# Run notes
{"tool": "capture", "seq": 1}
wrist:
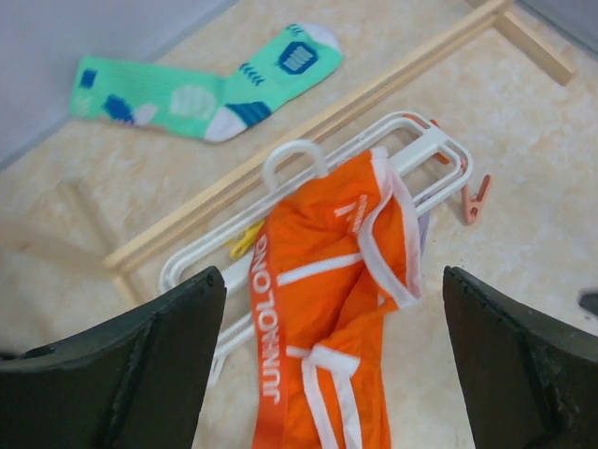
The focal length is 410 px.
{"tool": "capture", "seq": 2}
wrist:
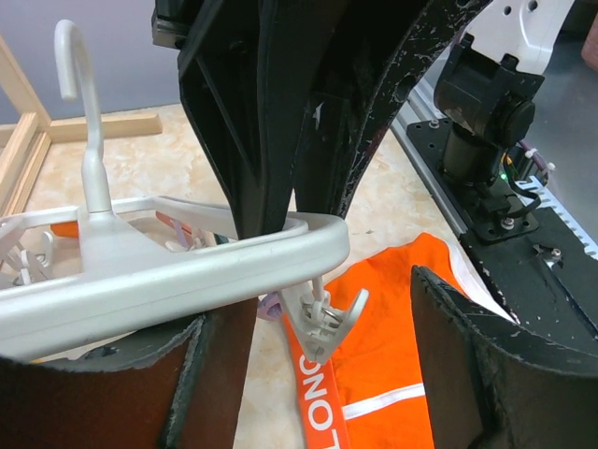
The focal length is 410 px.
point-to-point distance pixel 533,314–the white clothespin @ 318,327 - 285 millimeters.
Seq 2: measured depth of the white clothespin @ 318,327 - 146 millimeters.
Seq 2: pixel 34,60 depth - 562 millimeters.
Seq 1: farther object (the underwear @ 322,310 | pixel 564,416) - The underwear @ 322,310.
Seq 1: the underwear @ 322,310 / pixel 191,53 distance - 410 millimeters.
